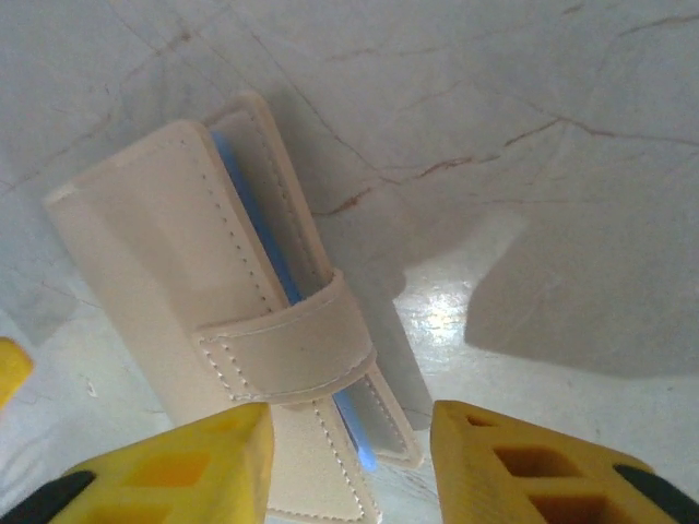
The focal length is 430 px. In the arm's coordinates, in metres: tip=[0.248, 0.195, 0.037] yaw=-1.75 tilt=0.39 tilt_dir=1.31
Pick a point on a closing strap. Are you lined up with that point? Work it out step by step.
Closing strap: pixel (299, 354)
Going straight down, the gripper lands at: (368, 391)
Gap right in the image ≈ -0.010 m
Gap up in the image ≈ 0.016 m
Image right, in the arm's axes = (cos(yaw), sin(yaw)) = (cos(-1.75), sin(-1.75)) = (-0.178, -0.984)
Image up, in the arm's axes = (-sin(yaw), cos(yaw)) = (0.984, -0.178)
Move = gap right · image right + gap up · image up = -0.010 · (-0.178, -0.984) + 0.016 · (0.984, -0.178) = (0.018, 0.007) m
Target = tip + move = (0.248, 0.195) + (0.018, 0.007) = (0.266, 0.202) m
Distance to move = √(0.018² + 0.007²) = 0.019 m
Lined up (within 0.02 m)? 0.019 < 0.02, so yes
